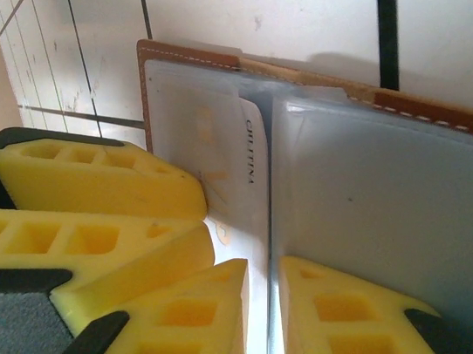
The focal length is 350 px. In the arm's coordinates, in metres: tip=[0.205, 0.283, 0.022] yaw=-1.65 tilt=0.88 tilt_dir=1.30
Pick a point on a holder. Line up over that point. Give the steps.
Holder: at (432, 105)
Going straight down, the gripper lands at: (272, 270)
Gap right in the image ≈ 0.033 m
Gap up in the image ≈ 0.049 m
Image right, in the arm's axes = (cos(yaw), sin(yaw)) = (cos(-1.65), sin(-1.65)) = (-0.079, -0.997)
Image up, in the arm's axes = (-sin(yaw), cos(yaw)) = (0.997, -0.079)
Move = gap right × image right + gap up × image up = 0.033 × (-0.079, -0.997) + 0.049 × (0.997, -0.079) = (0.046, -0.037) m
New position = tip + move = (0.205, 0.283) + (0.046, -0.037) = (0.251, 0.246) m
Distance to move = √(0.046² + (-0.037)²) = 0.059 m
Lined up already (within 0.02 m)? 0.059 ≥ 0.02, so no
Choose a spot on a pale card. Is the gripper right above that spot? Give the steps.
Pale card: at (240, 163)
Going straight down, the gripper lands at: (272, 270)
Gap right in the image ≈ -0.013 m
Gap up in the image ≈ 0.028 m
Image right, in the arm's axes = (cos(yaw), sin(yaw)) = (cos(-1.65), sin(-1.65)) = (-0.079, -0.997)
Image up, in the arm's axes = (-sin(yaw), cos(yaw)) = (0.997, -0.079)
Move = gap right × image right + gap up × image up = -0.013 × (-0.079, -0.997) + 0.028 × (0.997, -0.079) = (0.029, 0.011) m
New position = tip + move = (0.205, 0.283) + (0.029, 0.011) = (0.234, 0.294) m
Distance to move = √(0.029² + 0.011²) = 0.031 m
Lined up (within 0.02 m)? 0.031 ≥ 0.02, so no
